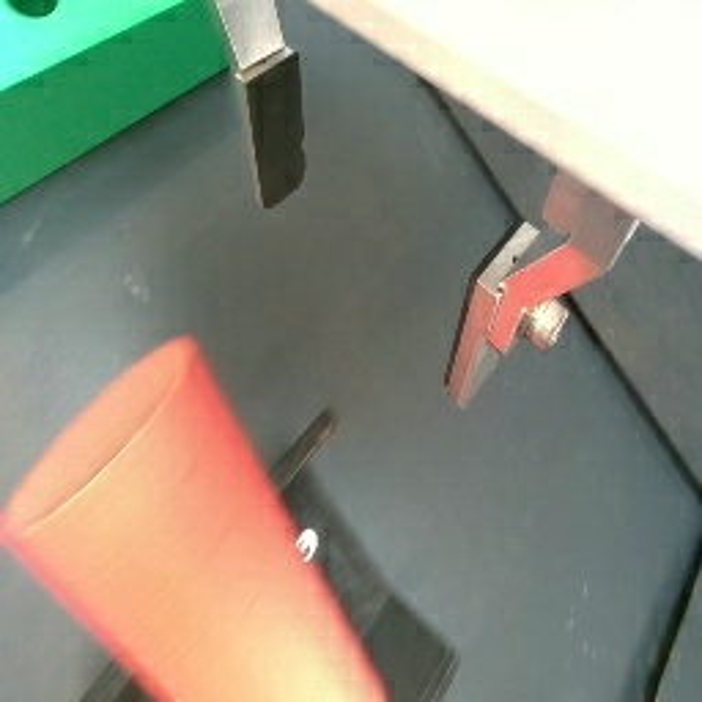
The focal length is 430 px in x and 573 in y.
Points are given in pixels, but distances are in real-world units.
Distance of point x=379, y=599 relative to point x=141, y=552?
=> 14.8 centimeters.
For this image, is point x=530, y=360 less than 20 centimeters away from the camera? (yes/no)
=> No.
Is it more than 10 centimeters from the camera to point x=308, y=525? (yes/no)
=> Yes.
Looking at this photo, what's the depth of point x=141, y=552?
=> 10.0 centimeters.
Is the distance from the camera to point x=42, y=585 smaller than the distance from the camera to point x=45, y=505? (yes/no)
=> No.
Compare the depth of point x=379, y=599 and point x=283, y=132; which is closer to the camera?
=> Point x=283, y=132.
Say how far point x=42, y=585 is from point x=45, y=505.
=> 11.8 centimeters.
